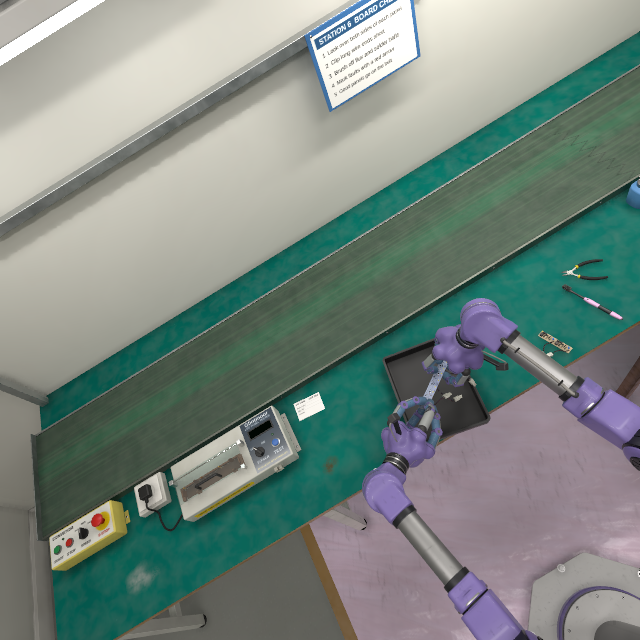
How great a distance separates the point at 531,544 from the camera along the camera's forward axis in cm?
168.1

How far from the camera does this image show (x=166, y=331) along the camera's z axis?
1.76 m

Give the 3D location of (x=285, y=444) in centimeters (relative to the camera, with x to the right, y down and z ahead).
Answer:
(-10.2, 36.7, 132.0)

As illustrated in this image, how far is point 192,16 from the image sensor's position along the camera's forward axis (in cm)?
109.8

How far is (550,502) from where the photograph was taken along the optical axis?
172.7 cm

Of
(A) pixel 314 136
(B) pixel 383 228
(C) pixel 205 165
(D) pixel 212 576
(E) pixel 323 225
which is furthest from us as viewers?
(E) pixel 323 225

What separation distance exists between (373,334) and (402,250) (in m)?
0.34

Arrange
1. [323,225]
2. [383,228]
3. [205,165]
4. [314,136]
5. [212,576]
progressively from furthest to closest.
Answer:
[323,225] > [383,228] > [314,136] > [205,165] > [212,576]

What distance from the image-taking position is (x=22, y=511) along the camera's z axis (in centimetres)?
231.0

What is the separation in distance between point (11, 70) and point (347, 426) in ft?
4.04

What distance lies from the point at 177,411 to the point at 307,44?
1186mm

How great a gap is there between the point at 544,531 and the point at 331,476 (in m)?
0.97

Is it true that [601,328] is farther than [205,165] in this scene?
No

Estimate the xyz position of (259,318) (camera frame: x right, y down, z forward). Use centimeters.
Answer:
(-21.8, -0.5, 161.6)

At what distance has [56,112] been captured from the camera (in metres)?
1.12

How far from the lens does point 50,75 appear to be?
106.0cm

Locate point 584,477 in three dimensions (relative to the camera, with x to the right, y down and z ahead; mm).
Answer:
(1025, 610, 1733)

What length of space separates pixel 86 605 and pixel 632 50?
270.5 centimetres

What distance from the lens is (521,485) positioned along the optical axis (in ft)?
5.86

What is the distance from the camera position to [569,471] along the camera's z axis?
1758 millimetres

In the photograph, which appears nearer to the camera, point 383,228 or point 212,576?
point 212,576

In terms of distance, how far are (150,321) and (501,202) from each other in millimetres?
1372

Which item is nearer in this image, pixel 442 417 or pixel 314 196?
pixel 442 417
